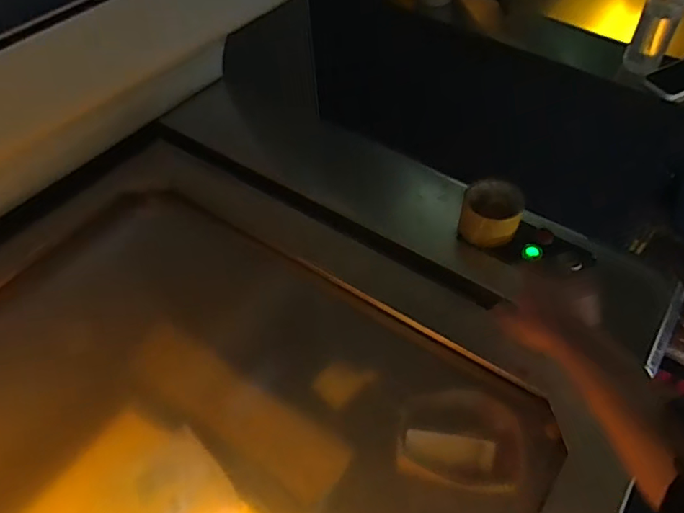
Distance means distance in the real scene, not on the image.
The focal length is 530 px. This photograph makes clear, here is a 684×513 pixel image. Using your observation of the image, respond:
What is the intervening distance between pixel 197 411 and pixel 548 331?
65.6 centimetres

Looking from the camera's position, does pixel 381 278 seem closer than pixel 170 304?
Yes

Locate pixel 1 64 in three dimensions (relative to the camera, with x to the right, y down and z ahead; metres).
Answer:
(-0.367, -0.207, 0.637)

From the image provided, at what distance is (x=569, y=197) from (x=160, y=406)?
108.2cm

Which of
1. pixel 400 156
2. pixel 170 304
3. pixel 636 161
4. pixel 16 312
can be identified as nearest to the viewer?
pixel 16 312

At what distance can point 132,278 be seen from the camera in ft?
3.151

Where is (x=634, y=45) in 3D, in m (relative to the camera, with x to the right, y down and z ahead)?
(0.579, -0.414, 1.014)

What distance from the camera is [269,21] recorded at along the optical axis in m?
1.046

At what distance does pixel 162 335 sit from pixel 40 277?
0.682ft

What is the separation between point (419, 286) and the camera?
75.0 cm

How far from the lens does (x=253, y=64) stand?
3.450 ft

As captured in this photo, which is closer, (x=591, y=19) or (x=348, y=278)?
(x=348, y=278)

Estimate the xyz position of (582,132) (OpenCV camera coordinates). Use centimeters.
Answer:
(57.9, -29.7, 123.7)

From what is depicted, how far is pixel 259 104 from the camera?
108.8cm

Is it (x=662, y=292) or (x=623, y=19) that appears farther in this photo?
(x=623, y=19)

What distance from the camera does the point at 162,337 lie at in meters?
0.978

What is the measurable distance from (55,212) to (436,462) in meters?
0.716

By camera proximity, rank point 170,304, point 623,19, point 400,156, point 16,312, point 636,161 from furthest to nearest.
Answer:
point 623,19 > point 400,156 > point 636,161 > point 170,304 > point 16,312

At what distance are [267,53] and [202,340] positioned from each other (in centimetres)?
55.4

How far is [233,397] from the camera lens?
97.4 cm

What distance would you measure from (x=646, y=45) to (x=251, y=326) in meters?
0.933

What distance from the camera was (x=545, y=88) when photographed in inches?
49.04

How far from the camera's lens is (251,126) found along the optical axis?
109.9cm
